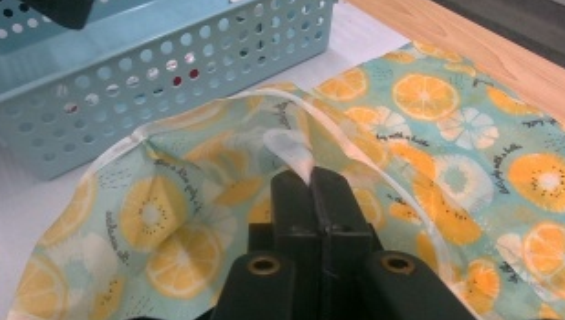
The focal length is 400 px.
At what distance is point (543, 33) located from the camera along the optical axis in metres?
1.49

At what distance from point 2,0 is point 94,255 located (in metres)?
0.32

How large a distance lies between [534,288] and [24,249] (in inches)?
12.31

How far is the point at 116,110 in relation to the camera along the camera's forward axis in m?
0.28

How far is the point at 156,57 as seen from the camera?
10.62 inches

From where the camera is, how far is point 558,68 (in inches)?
14.96

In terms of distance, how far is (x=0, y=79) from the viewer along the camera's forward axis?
35.2 cm

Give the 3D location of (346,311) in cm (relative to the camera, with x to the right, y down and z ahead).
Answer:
(1.3, 3.0, 7.8)

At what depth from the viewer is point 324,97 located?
1.055 feet

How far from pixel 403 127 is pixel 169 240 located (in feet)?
0.61

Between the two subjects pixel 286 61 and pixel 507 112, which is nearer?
pixel 507 112

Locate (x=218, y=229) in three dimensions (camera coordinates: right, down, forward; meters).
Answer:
(-0.039, 0.043, 0.240)

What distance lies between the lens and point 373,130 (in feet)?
0.99

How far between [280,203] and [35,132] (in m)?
0.23

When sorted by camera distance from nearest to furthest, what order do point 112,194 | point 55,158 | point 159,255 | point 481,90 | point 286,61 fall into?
point 112,194 < point 159,255 < point 55,158 < point 481,90 < point 286,61

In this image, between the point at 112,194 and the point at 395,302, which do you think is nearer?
the point at 395,302

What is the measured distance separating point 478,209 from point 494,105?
9.6 centimetres

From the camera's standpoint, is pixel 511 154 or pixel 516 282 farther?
pixel 511 154

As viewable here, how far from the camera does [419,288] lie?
6.4cm

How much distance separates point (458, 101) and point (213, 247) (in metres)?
0.22

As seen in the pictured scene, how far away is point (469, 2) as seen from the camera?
5.406 feet

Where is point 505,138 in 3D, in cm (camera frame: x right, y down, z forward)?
(15.9, -1.5, 28.7)

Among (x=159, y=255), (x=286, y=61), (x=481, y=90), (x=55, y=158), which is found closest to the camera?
(x=159, y=255)
